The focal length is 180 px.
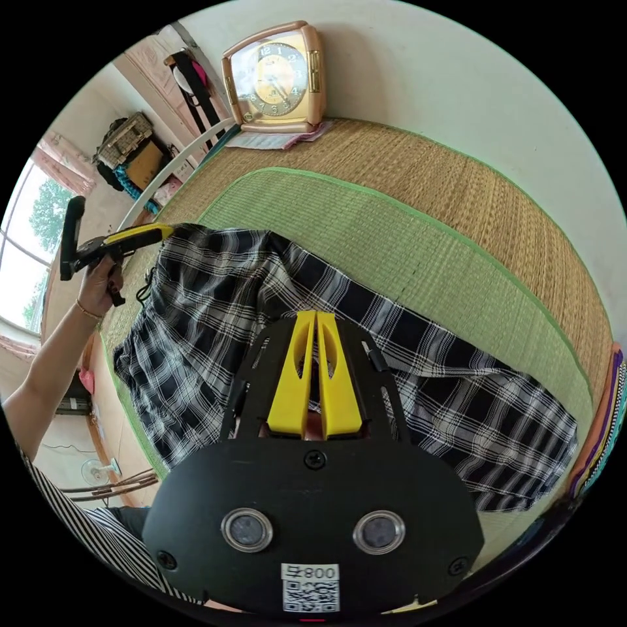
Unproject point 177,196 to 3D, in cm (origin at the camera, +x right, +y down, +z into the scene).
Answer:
(-41.0, -35.7, 36.8)

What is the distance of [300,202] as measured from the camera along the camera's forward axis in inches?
9.79

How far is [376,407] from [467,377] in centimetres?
16.7

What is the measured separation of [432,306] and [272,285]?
188mm

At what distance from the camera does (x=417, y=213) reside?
0.667 ft

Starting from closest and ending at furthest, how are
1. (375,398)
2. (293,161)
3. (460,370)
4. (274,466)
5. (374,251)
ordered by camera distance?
(274,466)
(375,398)
(460,370)
(374,251)
(293,161)

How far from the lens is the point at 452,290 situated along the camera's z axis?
17.7 cm

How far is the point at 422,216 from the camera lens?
20.0 cm

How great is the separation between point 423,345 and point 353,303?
0.288 feet

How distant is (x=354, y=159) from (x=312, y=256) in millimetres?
225

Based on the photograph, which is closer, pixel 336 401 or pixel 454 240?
pixel 336 401

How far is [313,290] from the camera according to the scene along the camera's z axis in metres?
0.213

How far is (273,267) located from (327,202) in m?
0.129

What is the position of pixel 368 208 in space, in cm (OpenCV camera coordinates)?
(7.1, -15.0, 21.9)

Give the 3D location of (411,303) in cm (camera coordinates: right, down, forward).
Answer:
(10.5, -1.6, 18.6)

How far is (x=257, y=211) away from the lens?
0.877 ft

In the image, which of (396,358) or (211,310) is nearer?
(396,358)

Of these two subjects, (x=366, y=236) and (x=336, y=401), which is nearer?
(x=336, y=401)

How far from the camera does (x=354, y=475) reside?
1.57 inches

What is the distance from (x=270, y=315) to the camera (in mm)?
212

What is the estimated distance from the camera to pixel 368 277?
0.205 metres

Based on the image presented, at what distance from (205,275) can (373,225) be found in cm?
25.5

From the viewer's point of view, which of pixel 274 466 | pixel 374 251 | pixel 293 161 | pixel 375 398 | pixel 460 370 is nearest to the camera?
pixel 274 466
